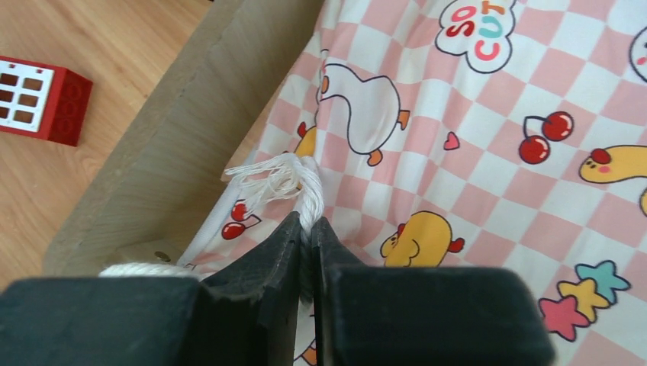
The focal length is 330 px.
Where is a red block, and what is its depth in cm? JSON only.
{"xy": [43, 91], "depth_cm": 27.1}
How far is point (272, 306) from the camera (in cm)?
7.1
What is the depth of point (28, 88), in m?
0.272
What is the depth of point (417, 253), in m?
0.152
